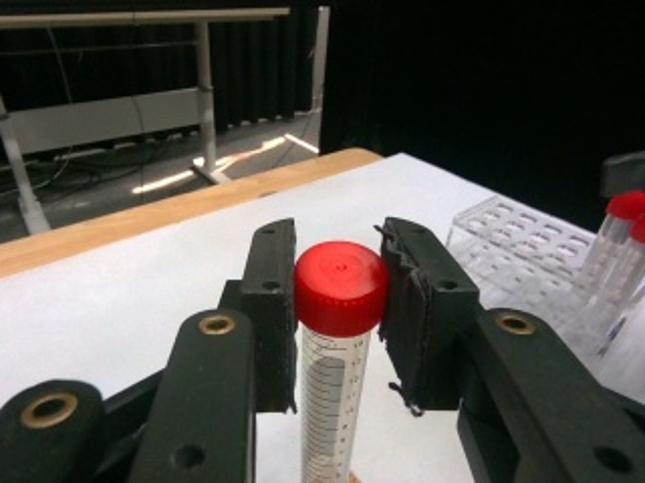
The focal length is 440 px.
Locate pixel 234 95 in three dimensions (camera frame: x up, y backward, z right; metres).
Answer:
(0.809, -2.401, -0.487)

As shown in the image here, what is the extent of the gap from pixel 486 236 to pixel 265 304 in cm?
35.6

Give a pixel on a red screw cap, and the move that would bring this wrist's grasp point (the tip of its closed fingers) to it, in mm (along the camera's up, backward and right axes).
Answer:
[335,333], offset (-11, 25, -1)

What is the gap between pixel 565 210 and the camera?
1.094m

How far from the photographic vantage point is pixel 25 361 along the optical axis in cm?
31.7

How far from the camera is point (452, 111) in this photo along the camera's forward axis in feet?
4.206

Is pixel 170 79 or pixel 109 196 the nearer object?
pixel 109 196

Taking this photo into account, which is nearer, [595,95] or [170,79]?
[595,95]

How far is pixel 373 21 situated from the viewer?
54.72 inches

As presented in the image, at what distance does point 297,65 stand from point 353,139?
46.80 inches

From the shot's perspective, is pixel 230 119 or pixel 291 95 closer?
pixel 230 119

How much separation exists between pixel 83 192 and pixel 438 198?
166.1 centimetres

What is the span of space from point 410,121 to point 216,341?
57.54 inches

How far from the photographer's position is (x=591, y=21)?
37.03 inches

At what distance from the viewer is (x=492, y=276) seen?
16.27 inches

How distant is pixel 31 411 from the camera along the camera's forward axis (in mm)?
52

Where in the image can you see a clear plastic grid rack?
(533, 246)

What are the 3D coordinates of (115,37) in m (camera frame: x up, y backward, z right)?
(0.865, -1.796, -0.873)

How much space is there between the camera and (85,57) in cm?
174.6
